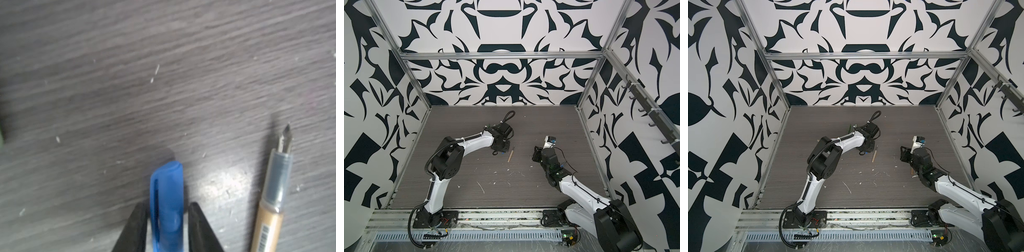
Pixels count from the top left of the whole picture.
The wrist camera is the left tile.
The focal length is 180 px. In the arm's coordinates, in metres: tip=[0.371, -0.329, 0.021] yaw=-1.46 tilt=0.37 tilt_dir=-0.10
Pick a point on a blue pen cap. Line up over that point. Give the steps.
Blue pen cap: at (168, 195)
Spot straight below the gripper: (163, 215)
Offset right in the image ~ 0.002 m
Offset up in the image ~ 0.013 m
Image right, in the arm's axes = (cos(yaw), sin(yaw)) = (cos(-1.46), sin(-1.46)) = (0.111, -0.994)
Image up, in the arm's axes = (-sin(yaw), cos(yaw)) = (0.994, 0.111)
Move = offset right * image right + offset up * image up = 0.002 * (0.111, -0.994) + 0.013 * (0.994, 0.111) = (0.013, -0.001) m
Target = tip + move = (0.371, -0.329) + (0.013, -0.001) = (0.384, -0.330) m
Distance to move = sqrt(0.013**2 + (-0.001)**2) = 0.013 m
Lined up to begin with (within 0.02 m)? 0.013 < 0.02, so yes
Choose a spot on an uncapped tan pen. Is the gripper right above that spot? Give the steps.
Uncapped tan pen: at (272, 209)
Spot straight below the gripper: (163, 215)
Offset right in the image ~ 0.060 m
Offset up in the image ~ 0.001 m
Image right, in the arm's axes = (cos(yaw), sin(yaw)) = (cos(-1.46), sin(-1.46)) = (0.111, -0.994)
Image up, in the arm's axes = (-sin(yaw), cos(yaw)) = (0.994, 0.111)
Move = offset right * image right + offset up * image up = 0.060 * (0.111, -0.994) + 0.001 * (0.994, 0.111) = (0.008, -0.060) m
Target = tip + move = (0.371, -0.329) + (0.008, -0.060) = (0.379, -0.389) m
Distance to move = sqrt(0.008**2 + (-0.060)**2) = 0.061 m
Lined up (within 0.02 m)? 0.061 >= 0.02, so no
